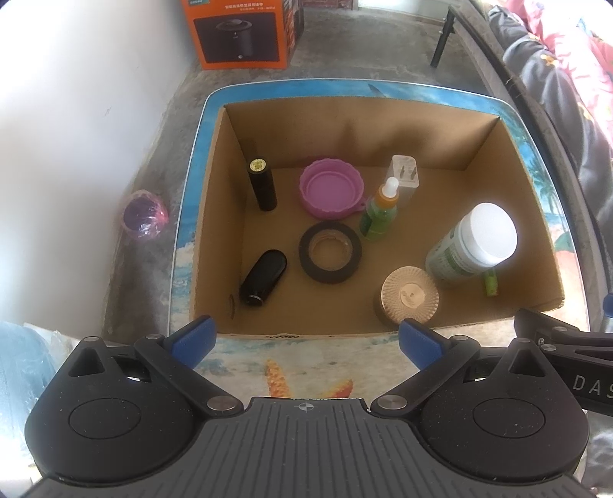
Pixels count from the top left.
<question>The surface at (532, 287) vs the surface at (454, 74), which is nearer the lens?</question>
<answer>surface at (532, 287)</answer>
<question>Of the surface at (162, 341) and the surface at (530, 285), which lies nearer to the camera?</question>
<answer>surface at (162, 341)</answer>
<question>For this image, is the surface at (298, 261) less than 20 centimetres away from the camera?</question>
<answer>No.</answer>
<question>Which one is more in the foreground, the surface at (305, 11) or the surface at (224, 285)?</question>
<answer>surface at (224, 285)</answer>
<question>What's the 3D distance the surface at (532, 287) to the surface at (530, 285) in centimetres? Just the number.</question>
<answer>0.4</answer>
<question>How far is the surface at (454, 74) from the surface at (224, 285) in centimetres? Just the number.</question>
<answer>145.7</answer>
